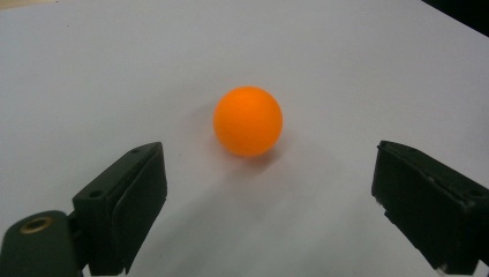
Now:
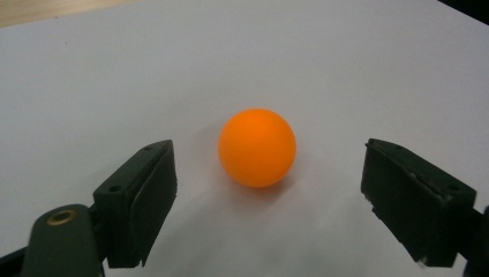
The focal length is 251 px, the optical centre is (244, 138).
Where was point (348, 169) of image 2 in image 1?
[330, 145]
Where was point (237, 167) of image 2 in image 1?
[230, 138]
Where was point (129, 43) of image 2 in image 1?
[129, 28]
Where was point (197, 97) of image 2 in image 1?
[194, 79]
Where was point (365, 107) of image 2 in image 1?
[347, 92]
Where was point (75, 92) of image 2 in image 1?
[79, 72]
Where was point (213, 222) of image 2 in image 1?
[209, 187]
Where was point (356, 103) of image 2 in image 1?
[340, 88]
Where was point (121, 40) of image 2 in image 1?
[121, 25]
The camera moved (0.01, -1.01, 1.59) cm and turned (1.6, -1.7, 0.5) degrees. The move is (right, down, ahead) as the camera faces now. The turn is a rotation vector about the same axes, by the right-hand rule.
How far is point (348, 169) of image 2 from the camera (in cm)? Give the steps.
In image 1: (330, 145)
Lens distortion: small
Corrected for the turn = (330, 145) rotated by (-1.6, 1.7, -0.5) degrees = (339, 151)
Shift in y = 151 − 169 = -18 px
Pixels from centre = 151 − 138 = 13 px
Depth = (focal length × move down − pixels from centre × move ahead) ÷ shift = (251 × (-1.01) − 13 × 1.59) ÷ (-18) = (-253.51 − 20.67) ÷ (-18) = -274.18 ÷ (-18) = 15.2 cm
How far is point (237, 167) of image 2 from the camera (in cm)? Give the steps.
In image 1: (230, 138)
Lens distortion: small
Corrected for the turn = (230, 138) rotated by (-1.6, 1.7, -0.5) degrees = (237, 145)
Shift in y = 145 − 167 = -22 px
Pixels from centre = 145 − 138 = 7 px
Depth = (focal length × move down − pixels from centre × move ahead) ÷ shift = (251 × (-1.01) − 7 × 1.59) ÷ (-22) = (-253.51 − 11.13) ÷ (-22) = -264.64 ÷ (-22) = 12.0 cm
